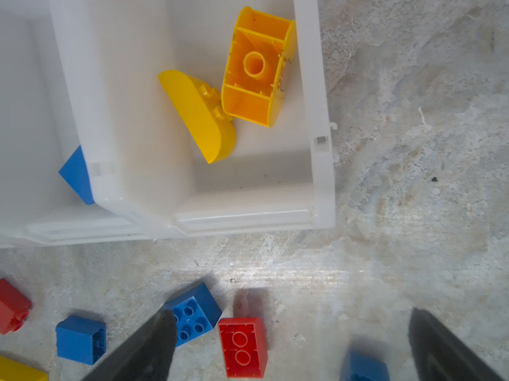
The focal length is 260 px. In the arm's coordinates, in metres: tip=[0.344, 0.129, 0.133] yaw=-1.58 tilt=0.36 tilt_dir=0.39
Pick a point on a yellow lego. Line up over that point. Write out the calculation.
Yellow lego: at (263, 42)
Spot straight below the gripper: (312, 219)
Gap right in the image ≈ -0.027 m
Gap up in the image ≈ 0.115 m
Image right, in the arm's axes = (cos(yaw), sin(yaw)) = (cos(-1.58), sin(-1.58)) = (-0.009, -1.000)
Image up, in the arm's axes = (-sin(yaw), cos(yaw)) = (1.000, -0.009)
Move = gap right · image right + gap up · image up = -0.027 · (-0.009, -1.000) + 0.115 · (1.000, -0.009) = (0.115, 0.026) m
Goal = tip + move = (0.344, 0.129) + (0.115, 0.026) = (0.459, 0.155) m
Distance to move = √(0.115² + 0.026²) = 0.118 m
Lined up to begin with (within 0.02 m)? 0.118 ≥ 0.02, so no
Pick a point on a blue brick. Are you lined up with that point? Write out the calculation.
Blue brick: at (196, 310)
Spot straight below the gripper: (312, 219)
Gap right in the image ≈ -0.094 m
Gap up in the image ≈ -0.073 m
Image right, in the arm's axes = (cos(yaw), sin(yaw)) = (cos(-1.58), sin(-1.58)) = (-0.009, -1.000)
Image up, in the arm's axes = (-sin(yaw), cos(yaw)) = (1.000, -0.009)
Move = gap right · image right + gap up · image up = -0.094 · (-0.009, -1.000) + (-0.073) · (1.000, -0.009) = (-0.072, 0.095) m
Goal = tip + move = (0.344, 0.129) + (-0.072, 0.095) = (0.272, 0.224) m
Distance to move = √((-0.072)² + 0.095²) = 0.119 m
Lined up (within 0.02 m)? 0.119 ≥ 0.02, so no
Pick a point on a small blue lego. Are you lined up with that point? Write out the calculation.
Small blue lego: at (73, 170)
Spot straight below the gripper: (312, 219)
Gap right in the image ≈ -0.171 m
Gap up in the image ≈ 0.039 m
Image right, in the arm's axes = (cos(yaw), sin(yaw)) = (cos(-1.58), sin(-1.58)) = (-0.009, -1.000)
Image up, in the arm's axes = (-sin(yaw), cos(yaw)) = (1.000, -0.009)
Move = gap right · image right + gap up · image up = -0.171 · (-0.009, -1.000) + 0.039 · (1.000, -0.009) = (0.041, 0.171) m
Goal = tip + move = (0.344, 0.129) + (0.041, 0.171) = (0.385, 0.300) m
Distance to move = √(0.041² + 0.171²) = 0.176 m
Lined up (within 0.02 m)? 0.176 ≥ 0.02, so no
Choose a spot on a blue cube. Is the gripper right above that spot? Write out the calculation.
Blue cube: at (81, 335)
Spot straight below the gripper: (312, 219)
Gap right in the image ≈ -0.213 m
Gap up in the image ≈ -0.110 m
Image right, in the arm's axes = (cos(yaw), sin(yaw)) = (cos(-1.58), sin(-1.58)) = (-0.009, -1.000)
Image up, in the arm's axes = (-sin(yaw), cos(yaw)) = (1.000, -0.009)
Move = gap right · image right + gap up · image up = -0.213 · (-0.009, -1.000) + (-0.110) · (1.000, -0.009) = (-0.108, 0.214) m
Goal = tip + move = (0.344, 0.129) + (-0.108, 0.214) = (0.236, 0.343) m
Distance to move = √((-0.108)² + 0.214²) = 0.240 m
Lined up (within 0.02 m)? 0.240 ≥ 0.02, so no
